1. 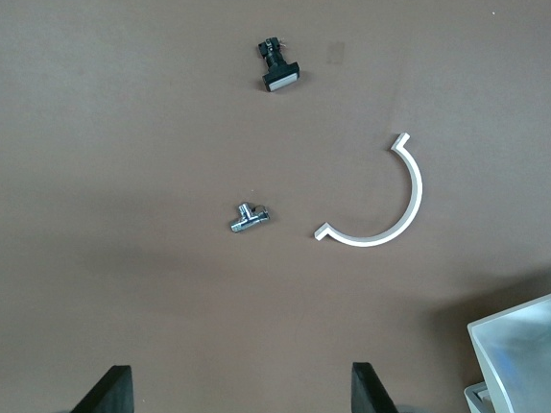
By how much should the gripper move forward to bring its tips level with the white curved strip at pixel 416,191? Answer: 37.7 cm
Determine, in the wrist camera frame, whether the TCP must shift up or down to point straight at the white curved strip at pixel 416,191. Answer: Up
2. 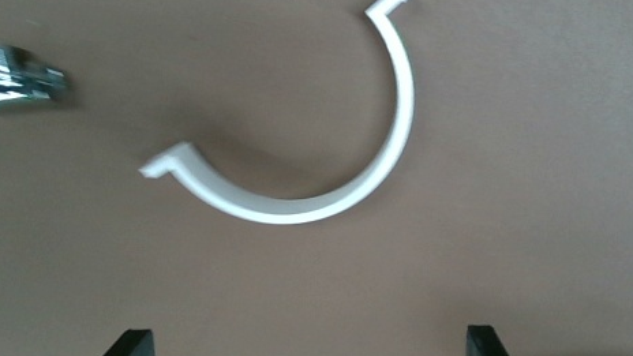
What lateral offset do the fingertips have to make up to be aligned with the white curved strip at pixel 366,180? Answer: 2.2 cm right
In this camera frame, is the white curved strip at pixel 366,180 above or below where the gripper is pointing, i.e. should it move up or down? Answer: Up
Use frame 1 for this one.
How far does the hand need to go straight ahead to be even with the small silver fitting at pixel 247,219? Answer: 38.9 cm
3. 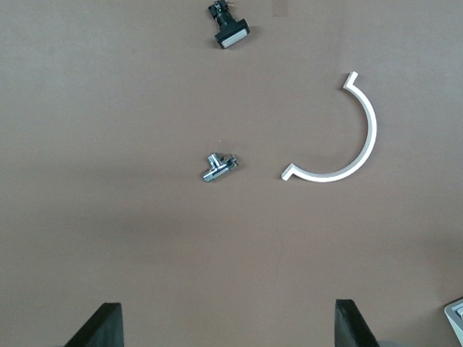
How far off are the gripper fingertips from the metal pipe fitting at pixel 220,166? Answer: 41.2 cm
